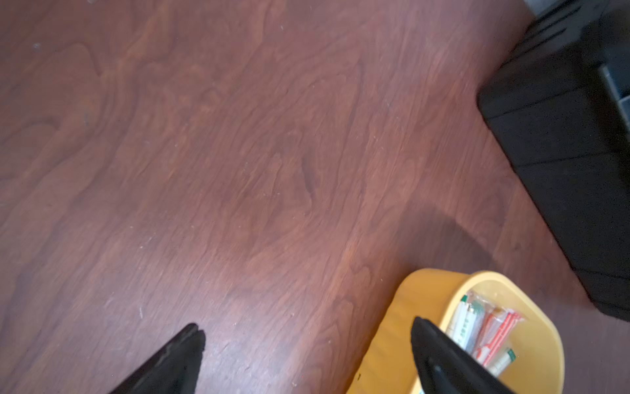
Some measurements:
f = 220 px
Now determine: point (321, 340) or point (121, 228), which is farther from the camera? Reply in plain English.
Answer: Point (321, 340), it's more distant.
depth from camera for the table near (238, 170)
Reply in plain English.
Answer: Its depth is about 16.9 cm.
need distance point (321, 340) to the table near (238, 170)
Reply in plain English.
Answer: approx 14.9 cm
